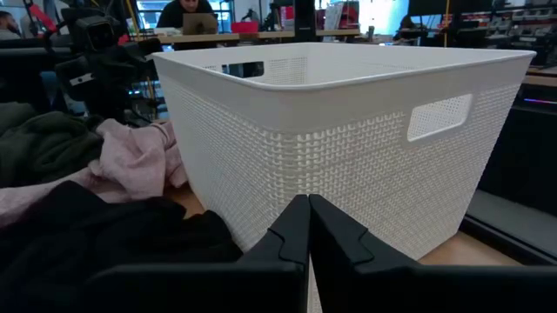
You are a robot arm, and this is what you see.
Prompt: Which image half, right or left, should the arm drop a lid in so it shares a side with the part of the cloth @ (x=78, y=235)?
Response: left

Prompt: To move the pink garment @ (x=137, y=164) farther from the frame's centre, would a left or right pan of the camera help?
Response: right

